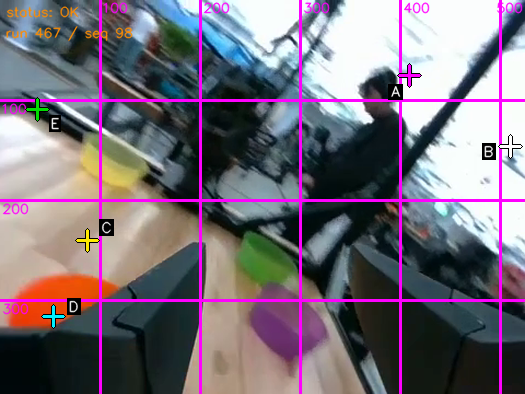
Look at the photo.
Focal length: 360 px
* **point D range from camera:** 11 in
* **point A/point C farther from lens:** point A
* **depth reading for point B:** 148 in
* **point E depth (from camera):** 27 in
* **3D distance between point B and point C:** 173 in
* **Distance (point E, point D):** 21 in
